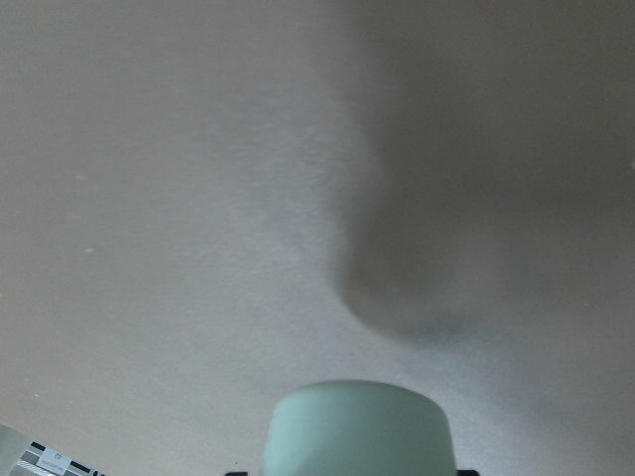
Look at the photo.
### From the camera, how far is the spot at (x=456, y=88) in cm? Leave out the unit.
9.2

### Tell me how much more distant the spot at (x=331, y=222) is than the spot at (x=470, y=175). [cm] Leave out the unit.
2.5

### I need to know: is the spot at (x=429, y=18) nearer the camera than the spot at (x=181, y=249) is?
Yes

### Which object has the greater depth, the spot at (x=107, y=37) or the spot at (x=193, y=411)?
spot at (x=193, y=411)

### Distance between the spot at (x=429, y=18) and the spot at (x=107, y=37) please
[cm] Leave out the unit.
7.1

